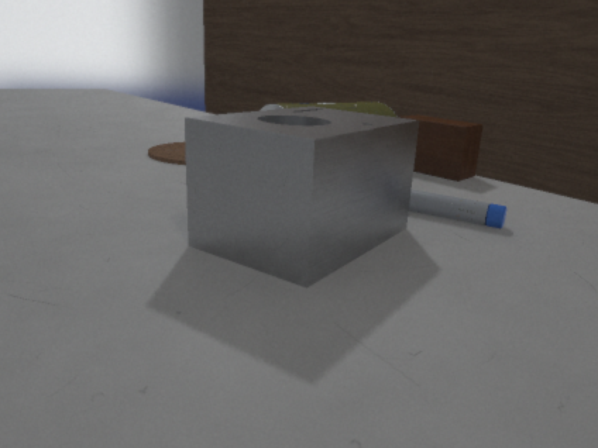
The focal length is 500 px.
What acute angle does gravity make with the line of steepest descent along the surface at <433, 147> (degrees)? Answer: About 0 deg.
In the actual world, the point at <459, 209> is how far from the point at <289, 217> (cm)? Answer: About 15.3 centimetres.
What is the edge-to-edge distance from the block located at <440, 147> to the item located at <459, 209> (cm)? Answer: About 10.8 centimetres.
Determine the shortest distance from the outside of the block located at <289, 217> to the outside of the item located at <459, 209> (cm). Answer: About 2.9 centimetres.
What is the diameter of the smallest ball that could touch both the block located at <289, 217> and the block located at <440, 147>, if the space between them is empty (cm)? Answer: About 15.6 centimetres.
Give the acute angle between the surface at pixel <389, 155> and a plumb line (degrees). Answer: About 0 deg.
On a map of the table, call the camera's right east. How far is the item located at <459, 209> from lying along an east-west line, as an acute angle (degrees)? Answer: About 30 deg.
